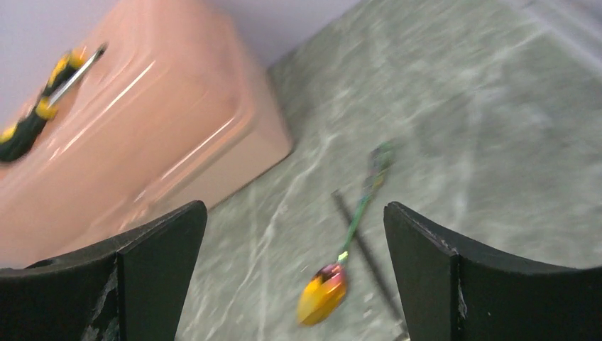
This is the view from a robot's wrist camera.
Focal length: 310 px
Pixel (x=463, y=217) — depth? [cm]
Answer: Estimated at 28.3 centimeters.
Need depth of pixel (x=358, y=271) from the camera. [cm]
Answer: Roughly 31.4 centimeters from the viewpoint.
Which has the larger distance to the camera, pixel (x=297, y=203) or pixel (x=33, y=308)?
Answer: That's pixel (x=297, y=203).
Please give distance of pixel (x=297, y=203) from pixel (x=33, y=308). [cm]
Answer: Roughly 33.1 centimeters.
